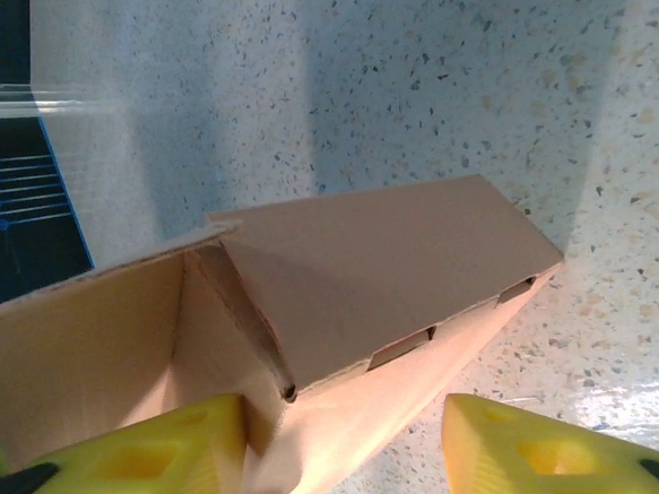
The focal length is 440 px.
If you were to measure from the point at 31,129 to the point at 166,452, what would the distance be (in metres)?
0.874

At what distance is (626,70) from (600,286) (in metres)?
0.059

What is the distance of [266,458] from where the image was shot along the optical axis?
90 mm

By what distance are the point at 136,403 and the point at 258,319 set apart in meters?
0.053

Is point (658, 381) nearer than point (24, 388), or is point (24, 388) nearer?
point (24, 388)

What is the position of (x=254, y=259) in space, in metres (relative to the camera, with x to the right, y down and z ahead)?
(-0.015, 0.002, 0.088)

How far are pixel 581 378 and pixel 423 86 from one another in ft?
0.367

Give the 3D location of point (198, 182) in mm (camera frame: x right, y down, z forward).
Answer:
(-94, -46, 321)

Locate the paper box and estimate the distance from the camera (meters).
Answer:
[371,261], 0.099 meters

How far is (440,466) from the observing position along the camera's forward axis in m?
0.196

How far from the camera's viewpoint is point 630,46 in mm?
110

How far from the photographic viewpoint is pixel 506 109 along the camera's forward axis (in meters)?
0.137

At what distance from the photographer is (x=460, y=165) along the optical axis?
155mm

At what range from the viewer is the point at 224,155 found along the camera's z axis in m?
0.282

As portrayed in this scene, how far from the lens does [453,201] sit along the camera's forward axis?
13.0 centimetres

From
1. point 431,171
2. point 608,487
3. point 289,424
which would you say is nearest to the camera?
point 608,487

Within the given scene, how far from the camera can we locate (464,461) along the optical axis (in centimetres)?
8.1

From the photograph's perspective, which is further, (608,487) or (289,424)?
(289,424)
